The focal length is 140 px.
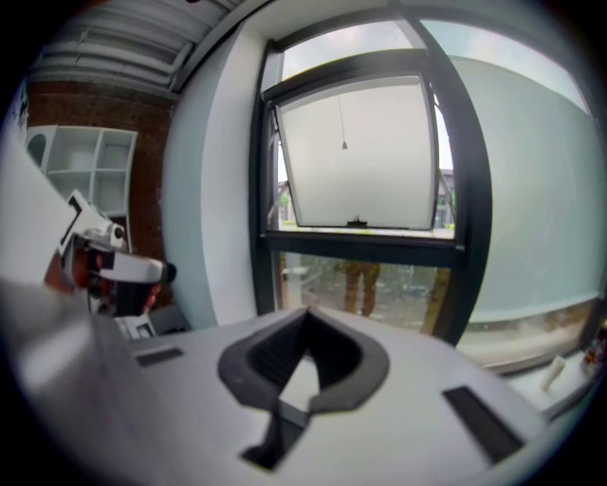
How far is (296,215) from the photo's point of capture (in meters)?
0.947

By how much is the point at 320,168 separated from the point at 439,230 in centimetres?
72.6

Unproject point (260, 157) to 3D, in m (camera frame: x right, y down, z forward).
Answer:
(-0.239, -0.425, 0.662)

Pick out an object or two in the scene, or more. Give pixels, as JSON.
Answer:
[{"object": "cord", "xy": [344, 146]}]

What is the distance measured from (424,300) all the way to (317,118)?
1074mm

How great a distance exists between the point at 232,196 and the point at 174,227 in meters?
0.494

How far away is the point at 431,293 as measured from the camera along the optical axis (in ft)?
1.622

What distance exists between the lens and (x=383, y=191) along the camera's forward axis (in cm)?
67.3

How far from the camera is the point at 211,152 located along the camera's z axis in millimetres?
482

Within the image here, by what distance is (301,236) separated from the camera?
60.3cm

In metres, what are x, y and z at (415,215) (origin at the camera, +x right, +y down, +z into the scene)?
(0.576, -0.121, 0.638)

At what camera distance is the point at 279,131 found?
722mm

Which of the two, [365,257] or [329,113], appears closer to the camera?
[365,257]

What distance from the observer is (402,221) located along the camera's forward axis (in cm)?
68.3

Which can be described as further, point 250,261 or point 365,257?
point 250,261

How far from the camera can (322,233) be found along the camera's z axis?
565 millimetres

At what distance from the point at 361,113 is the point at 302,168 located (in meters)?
0.453

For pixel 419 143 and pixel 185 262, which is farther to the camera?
pixel 185 262
